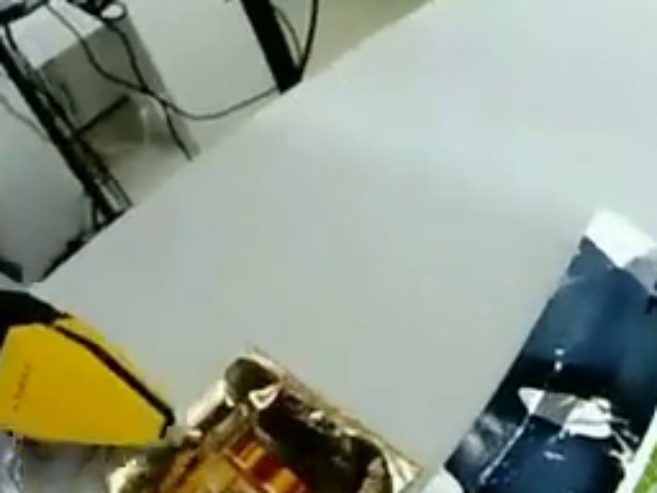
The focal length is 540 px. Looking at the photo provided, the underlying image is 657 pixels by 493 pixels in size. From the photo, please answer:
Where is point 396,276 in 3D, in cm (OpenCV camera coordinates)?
(2.2, 0.9, 17.3)

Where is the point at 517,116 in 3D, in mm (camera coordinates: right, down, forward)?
(83, -57, 223)

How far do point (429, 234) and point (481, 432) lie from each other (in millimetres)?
78

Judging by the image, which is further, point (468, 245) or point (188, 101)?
point (188, 101)

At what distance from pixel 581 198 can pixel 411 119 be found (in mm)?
95

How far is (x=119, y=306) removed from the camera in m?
0.203

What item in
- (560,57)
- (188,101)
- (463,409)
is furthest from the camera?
(188,101)

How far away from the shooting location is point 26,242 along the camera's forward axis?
1.425 m

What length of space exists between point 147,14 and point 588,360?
67.81 inches

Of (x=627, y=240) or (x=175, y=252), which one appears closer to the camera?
(x=627, y=240)

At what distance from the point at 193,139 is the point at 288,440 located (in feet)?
5.897

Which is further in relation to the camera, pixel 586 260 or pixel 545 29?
pixel 545 29

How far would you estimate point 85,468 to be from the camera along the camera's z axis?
14.7 centimetres

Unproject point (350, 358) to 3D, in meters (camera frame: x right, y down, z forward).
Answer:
(0.007, 0.032, 0.153)

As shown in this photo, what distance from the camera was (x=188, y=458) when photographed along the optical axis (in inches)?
5.51

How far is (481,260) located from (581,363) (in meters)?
0.051

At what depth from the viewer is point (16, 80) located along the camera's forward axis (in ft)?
3.545

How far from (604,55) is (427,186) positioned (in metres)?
0.141

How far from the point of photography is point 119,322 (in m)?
0.196

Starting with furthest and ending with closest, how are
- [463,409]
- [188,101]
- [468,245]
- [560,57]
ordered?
[188,101] → [560,57] → [468,245] → [463,409]

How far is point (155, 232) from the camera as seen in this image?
23.7cm

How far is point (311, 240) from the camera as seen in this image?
0.652 ft

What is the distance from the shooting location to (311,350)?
16.0 cm
